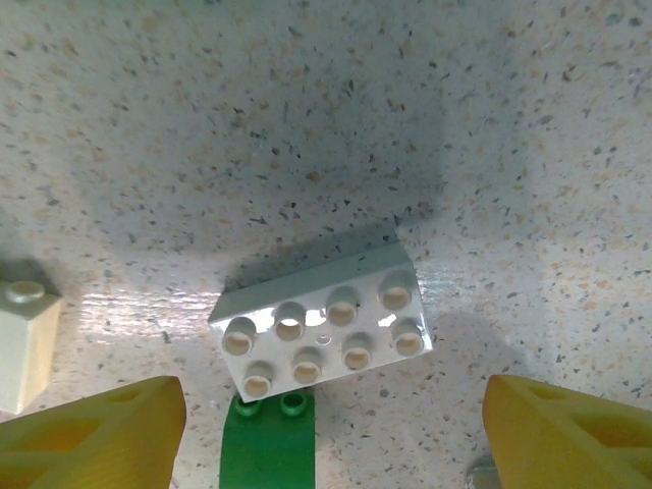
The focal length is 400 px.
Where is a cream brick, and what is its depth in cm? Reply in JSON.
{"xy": [22, 341], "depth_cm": 12.4}
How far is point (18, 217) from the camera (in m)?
0.13
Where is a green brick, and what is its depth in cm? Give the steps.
Position in the image: (267, 448)
Endpoints: (222, 439), (315, 439)
Size in pixels = 315 - 222 = 93 px
True size: about 3.1 cm
Distance = focal length * true size / size in pixels = 400 * 3.1 / 93 = 13.3 cm
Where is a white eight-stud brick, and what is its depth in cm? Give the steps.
Position in the image: (324, 328)
Endpoints: (225, 356), (419, 292)
Size in pixels = sqrt((419 - 225)^2 + (356 - 292)^2) = 204 px
True size: about 6.0 cm
Distance = focal length * true size / size in pixels = 400 * 6.0 / 204 = 11.8 cm
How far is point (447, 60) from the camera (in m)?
0.12
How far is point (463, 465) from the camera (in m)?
0.17
